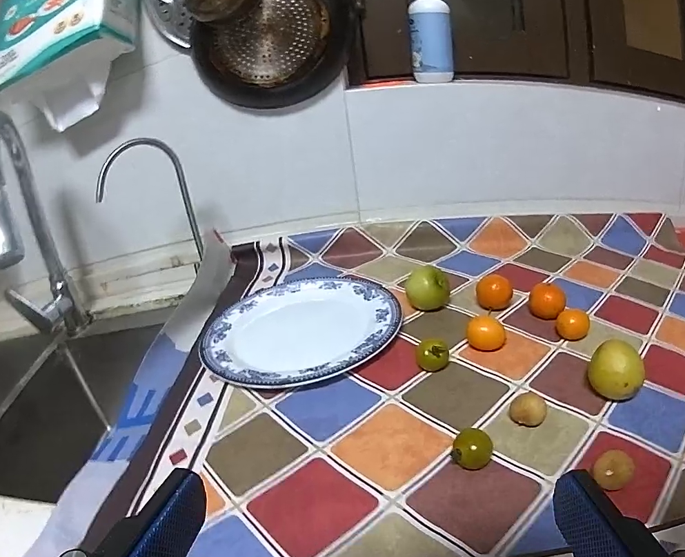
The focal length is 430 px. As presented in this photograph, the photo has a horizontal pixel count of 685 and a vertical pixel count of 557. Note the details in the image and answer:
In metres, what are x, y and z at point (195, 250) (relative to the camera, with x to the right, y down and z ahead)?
(-0.239, -0.052, 0.665)

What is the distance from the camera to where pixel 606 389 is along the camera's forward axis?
28.3 centimetres

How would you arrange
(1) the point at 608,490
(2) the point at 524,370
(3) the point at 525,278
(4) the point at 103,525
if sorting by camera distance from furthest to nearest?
(3) the point at 525,278 → (2) the point at 524,370 → (4) the point at 103,525 → (1) the point at 608,490

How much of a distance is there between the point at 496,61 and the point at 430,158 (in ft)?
0.702

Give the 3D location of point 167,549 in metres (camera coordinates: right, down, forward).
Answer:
(-0.041, 0.058, 0.075)

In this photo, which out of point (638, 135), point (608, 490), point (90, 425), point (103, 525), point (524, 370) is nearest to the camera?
point (608, 490)

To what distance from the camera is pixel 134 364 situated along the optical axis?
0.501m

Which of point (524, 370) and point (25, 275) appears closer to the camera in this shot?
point (524, 370)

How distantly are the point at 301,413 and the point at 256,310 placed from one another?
0.197 meters

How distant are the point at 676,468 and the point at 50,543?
0.483 m

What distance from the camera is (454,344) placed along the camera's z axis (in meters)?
0.396

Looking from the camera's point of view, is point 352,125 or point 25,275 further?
point 25,275

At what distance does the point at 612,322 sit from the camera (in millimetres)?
393

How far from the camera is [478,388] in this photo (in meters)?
0.335

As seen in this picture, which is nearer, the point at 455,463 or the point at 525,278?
the point at 455,463

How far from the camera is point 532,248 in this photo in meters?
0.594

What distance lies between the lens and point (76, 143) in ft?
1.946

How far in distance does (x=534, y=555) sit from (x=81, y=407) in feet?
1.643

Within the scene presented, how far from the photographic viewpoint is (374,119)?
0.585 meters

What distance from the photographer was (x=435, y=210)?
63.6 cm

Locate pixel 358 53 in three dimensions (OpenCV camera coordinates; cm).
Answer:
(1.7, -35.8, 60.3)

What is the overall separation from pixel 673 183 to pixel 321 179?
2.029 ft

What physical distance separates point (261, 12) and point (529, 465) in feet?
1.930
